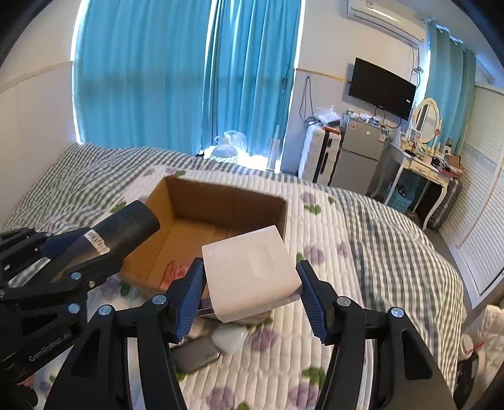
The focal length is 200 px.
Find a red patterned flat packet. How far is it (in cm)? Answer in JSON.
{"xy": [172, 270], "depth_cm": 31.1}
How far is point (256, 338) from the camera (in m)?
0.251
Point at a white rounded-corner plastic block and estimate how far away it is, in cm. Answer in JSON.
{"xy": [250, 268], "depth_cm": 10.3}
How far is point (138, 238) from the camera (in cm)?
14.7
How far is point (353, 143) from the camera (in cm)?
144.9
